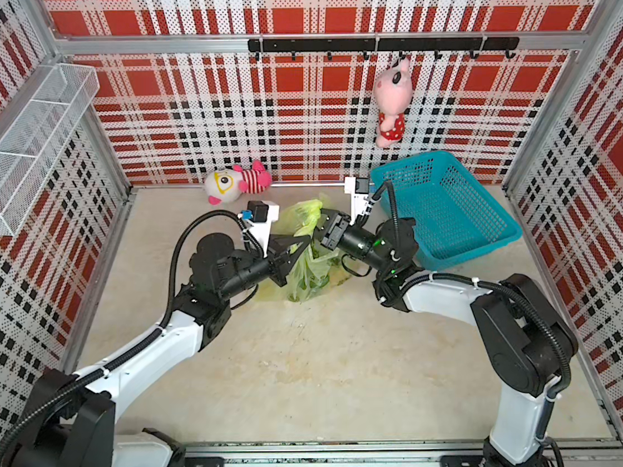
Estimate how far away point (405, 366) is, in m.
0.892
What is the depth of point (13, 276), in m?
0.806
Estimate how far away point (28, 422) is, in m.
0.405
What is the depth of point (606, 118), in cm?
89.1
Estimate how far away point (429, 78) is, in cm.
101.2
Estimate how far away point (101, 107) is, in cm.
105.4
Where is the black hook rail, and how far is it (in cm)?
(435, 45), 89.4 cm
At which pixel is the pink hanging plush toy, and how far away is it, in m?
(391, 88), 0.923 m
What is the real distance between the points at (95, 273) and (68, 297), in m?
0.125
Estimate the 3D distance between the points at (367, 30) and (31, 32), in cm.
72.4
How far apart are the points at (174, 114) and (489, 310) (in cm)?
90.8
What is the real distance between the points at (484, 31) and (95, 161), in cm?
103.3
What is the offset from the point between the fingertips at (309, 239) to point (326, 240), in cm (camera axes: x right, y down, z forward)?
3.1, 0.0, -1.8
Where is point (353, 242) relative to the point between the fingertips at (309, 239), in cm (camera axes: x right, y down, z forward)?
8.2, 0.4, -0.5
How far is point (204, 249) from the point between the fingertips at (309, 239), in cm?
21.7
